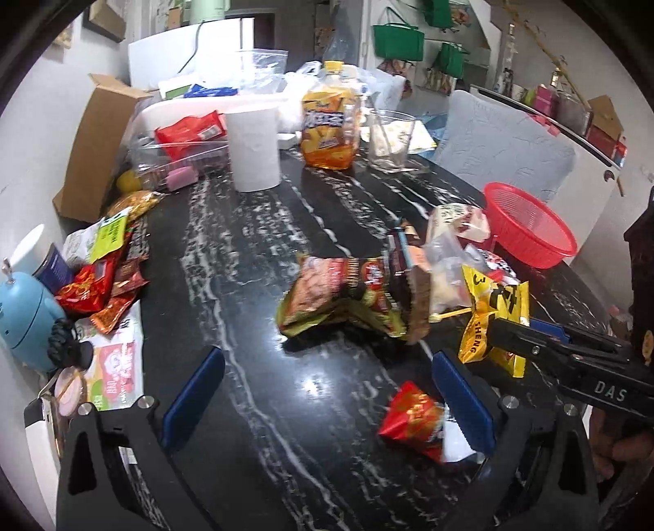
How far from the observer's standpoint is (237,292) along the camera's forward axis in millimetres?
229

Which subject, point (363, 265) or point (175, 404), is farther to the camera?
point (363, 265)

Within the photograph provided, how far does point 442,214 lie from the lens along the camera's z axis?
26.8cm

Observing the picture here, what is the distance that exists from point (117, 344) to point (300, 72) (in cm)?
62.4

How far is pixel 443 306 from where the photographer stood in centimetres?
20.0

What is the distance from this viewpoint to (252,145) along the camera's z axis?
307mm

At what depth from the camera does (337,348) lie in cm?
19.5

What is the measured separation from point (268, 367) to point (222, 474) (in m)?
0.092

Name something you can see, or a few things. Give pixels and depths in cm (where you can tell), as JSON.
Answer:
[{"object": "cardboard box", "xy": [94, 148]}, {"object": "blue gadget", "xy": [24, 319]}, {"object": "black marble table", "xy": [253, 286], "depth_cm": 23.5}, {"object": "small red packet", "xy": [413, 417], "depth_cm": 12.8}, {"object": "chair", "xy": [503, 151], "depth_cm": 51.9}, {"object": "glass", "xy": [388, 139]}]

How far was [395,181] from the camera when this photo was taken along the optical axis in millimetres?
404

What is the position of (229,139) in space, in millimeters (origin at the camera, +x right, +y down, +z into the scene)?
(-138, -194, 300)

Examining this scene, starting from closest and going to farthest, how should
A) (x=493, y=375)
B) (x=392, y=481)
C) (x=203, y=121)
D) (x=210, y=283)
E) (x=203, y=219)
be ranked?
(x=392, y=481) → (x=493, y=375) → (x=210, y=283) → (x=203, y=219) → (x=203, y=121)

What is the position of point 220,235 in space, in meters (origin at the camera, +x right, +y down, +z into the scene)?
(-0.130, -0.050, 0.287)

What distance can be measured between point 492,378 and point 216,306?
26.0 centimetres

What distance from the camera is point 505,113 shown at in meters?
0.493

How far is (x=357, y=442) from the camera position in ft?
0.474

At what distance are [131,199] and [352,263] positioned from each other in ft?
1.247

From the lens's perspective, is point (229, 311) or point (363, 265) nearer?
point (363, 265)
